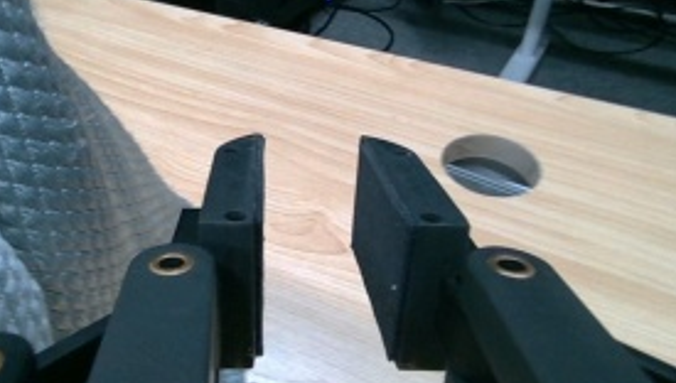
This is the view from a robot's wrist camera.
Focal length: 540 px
Of point (544, 212) and point (94, 33), the one sitting further away is point (94, 33).
The distance between the lens and point (652, 209) is eleven inches.
Straight-line distance, point (591, 219) to point (94, 33): fourteen inches.
The depth at point (195, 322) is two inches.
Along the camera's viewing axis, point (591, 219) is eleven inches out.
Point (195, 322) and point (544, 212) are ten inches apart.
The distance between the lens and point (188, 192) is eleven inches.
From the viewpoint of this photo, point (657, 219) is eleven inches away.
